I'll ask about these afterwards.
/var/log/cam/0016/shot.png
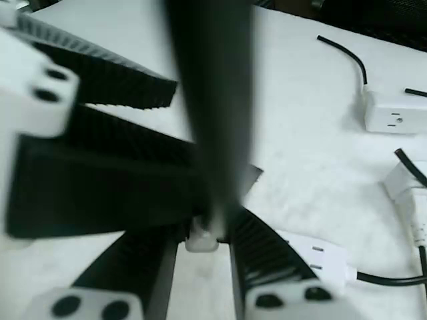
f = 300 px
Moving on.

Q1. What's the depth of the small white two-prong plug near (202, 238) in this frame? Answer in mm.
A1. 128 millimetres

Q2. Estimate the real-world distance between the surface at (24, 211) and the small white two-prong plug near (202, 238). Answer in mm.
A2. 78 millimetres

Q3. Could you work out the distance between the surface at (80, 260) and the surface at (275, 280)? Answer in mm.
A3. 192 millimetres

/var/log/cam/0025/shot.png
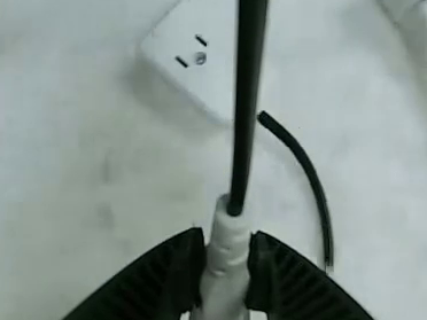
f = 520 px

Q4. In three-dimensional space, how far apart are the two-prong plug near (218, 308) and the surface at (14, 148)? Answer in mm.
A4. 156 millimetres

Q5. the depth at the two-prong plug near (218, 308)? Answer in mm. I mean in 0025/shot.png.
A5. 129 millimetres

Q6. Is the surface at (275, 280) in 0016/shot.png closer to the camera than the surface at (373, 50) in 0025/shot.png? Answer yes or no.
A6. yes

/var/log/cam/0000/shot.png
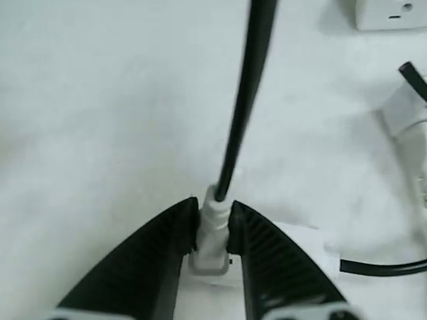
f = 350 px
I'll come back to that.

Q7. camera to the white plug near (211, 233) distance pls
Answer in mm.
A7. 126 millimetres

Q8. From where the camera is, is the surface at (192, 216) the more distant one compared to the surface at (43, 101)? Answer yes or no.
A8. no

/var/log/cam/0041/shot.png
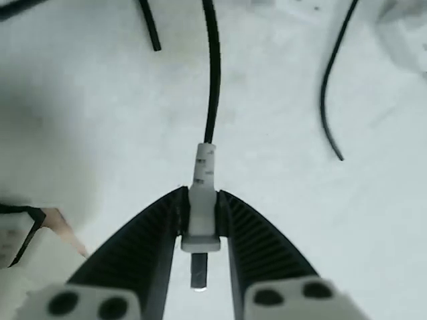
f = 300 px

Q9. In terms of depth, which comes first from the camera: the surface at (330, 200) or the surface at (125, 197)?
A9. the surface at (125, 197)

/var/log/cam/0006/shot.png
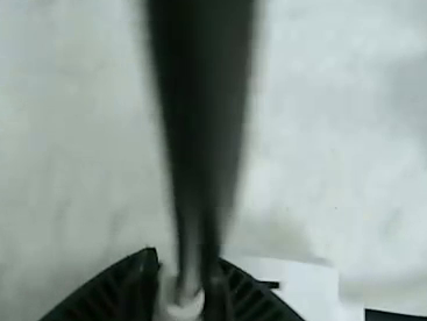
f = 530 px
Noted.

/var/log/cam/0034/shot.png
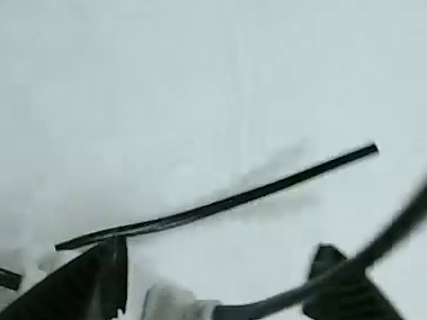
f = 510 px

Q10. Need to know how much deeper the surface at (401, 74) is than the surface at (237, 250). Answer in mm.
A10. 43 millimetres

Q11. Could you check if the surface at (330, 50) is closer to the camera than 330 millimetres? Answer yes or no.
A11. yes

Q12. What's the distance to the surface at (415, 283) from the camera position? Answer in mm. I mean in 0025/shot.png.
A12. 196 millimetres

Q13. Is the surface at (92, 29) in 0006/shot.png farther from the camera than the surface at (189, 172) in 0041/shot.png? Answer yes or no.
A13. no

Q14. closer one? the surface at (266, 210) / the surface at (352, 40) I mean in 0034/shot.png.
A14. the surface at (266, 210)

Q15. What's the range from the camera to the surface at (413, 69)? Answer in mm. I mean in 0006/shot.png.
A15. 167 millimetres

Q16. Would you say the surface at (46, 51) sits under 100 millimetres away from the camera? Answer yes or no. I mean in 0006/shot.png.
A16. no

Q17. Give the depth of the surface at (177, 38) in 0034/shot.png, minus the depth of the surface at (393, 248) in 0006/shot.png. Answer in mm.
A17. 84 millimetres

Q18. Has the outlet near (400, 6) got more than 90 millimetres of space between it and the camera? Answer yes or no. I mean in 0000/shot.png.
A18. yes

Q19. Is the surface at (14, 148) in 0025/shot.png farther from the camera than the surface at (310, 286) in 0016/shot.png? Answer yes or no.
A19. yes

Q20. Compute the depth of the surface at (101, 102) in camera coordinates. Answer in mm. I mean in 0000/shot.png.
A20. 224 millimetres

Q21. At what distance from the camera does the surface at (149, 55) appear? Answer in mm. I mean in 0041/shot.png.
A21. 187 millimetres

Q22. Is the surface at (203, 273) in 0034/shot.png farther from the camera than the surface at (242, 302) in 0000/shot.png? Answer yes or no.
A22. yes

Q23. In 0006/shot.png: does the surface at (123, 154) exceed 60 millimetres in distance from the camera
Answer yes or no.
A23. yes

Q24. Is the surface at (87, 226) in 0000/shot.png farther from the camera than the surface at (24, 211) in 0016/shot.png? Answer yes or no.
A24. yes

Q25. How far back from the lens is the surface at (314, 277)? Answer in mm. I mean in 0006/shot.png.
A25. 143 millimetres

